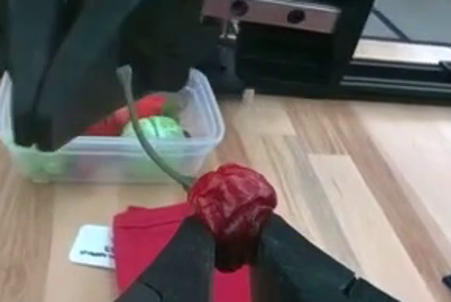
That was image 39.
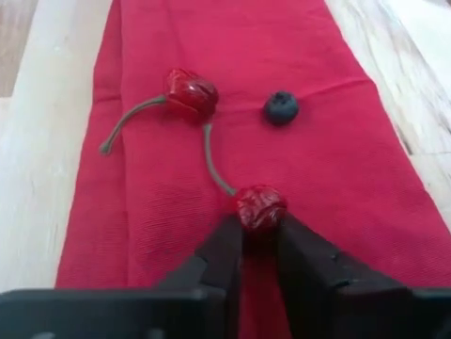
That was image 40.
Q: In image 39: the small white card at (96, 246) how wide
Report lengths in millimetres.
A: About 26 mm, judging by the image.
